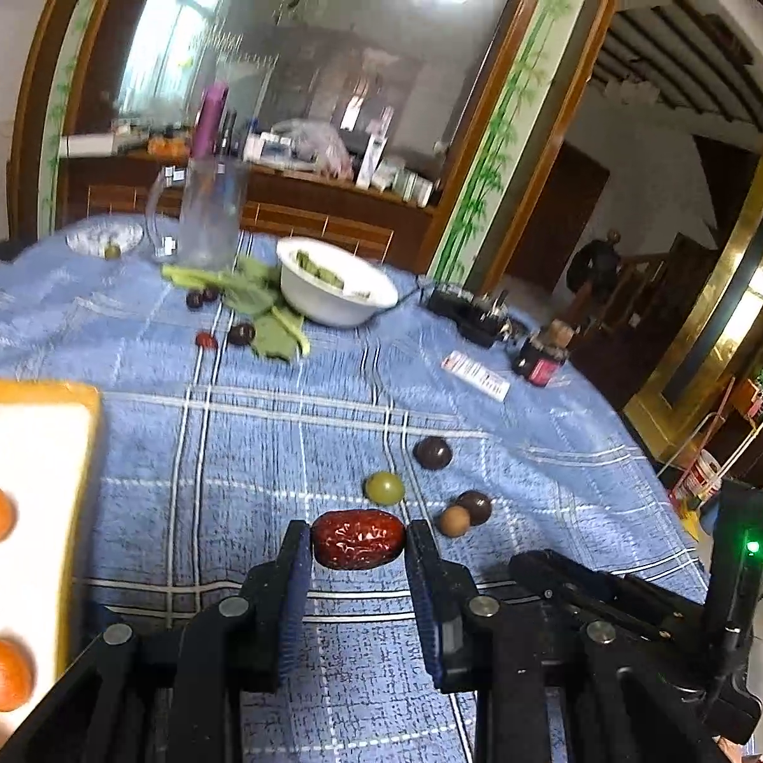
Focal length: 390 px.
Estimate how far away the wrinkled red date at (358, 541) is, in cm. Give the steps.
Real span: about 1.9 cm
Endpoints: (357, 509), (360, 570)
Span in pixels = sqrt((360 - 357)^2 + (570 - 509)^2) = 61 px
Depth = focal length * real span / span in pixels = 390 * 1.9 / 61 = 12.1 cm
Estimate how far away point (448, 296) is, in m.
0.55
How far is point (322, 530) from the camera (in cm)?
11.5
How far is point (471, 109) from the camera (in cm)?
82.8
